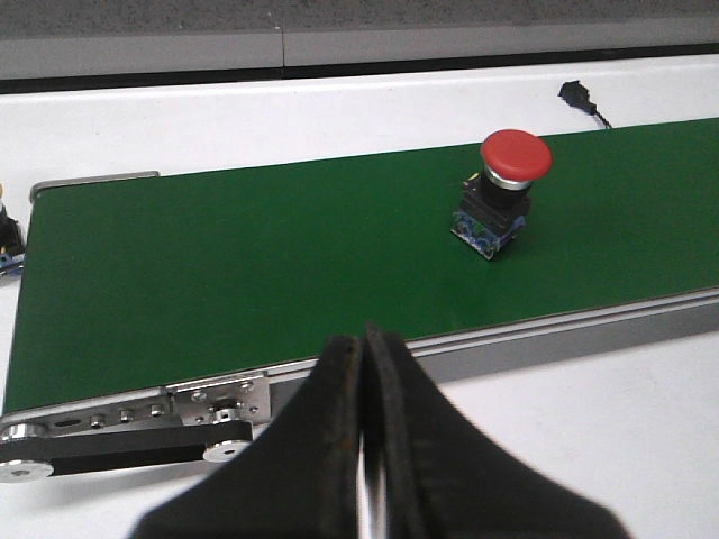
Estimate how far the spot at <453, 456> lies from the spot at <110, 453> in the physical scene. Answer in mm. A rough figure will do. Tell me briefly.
Roughly 256 mm.
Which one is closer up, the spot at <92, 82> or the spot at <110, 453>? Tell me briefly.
The spot at <110, 453> is in front.
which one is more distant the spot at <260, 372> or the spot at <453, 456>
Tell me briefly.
The spot at <260, 372> is deeper.
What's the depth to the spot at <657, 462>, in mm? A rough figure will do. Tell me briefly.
Estimated at 348 mm.
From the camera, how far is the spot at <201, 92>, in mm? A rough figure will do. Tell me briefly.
Close to 528 mm.
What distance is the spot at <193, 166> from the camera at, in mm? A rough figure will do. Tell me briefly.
It's 469 mm away.
